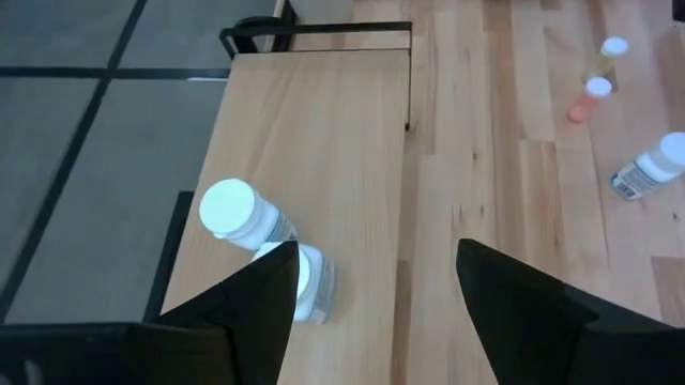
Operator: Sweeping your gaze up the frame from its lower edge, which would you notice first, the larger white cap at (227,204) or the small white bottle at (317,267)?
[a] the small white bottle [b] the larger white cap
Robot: a
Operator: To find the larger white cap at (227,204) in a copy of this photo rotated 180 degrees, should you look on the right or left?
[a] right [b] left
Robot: a
